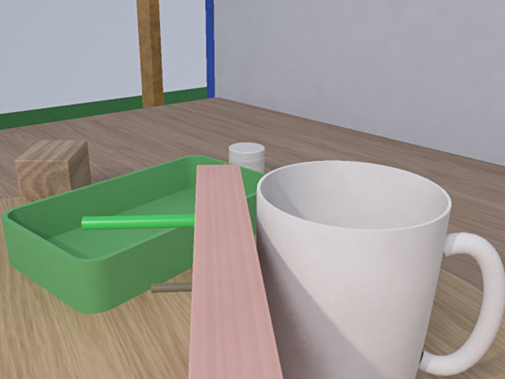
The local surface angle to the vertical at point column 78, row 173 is 0°.
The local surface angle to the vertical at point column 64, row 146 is 90°.
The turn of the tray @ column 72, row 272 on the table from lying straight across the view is 50°.
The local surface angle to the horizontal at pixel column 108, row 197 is 90°.
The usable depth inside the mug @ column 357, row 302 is 12 centimeters.
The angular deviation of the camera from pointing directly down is 69°.
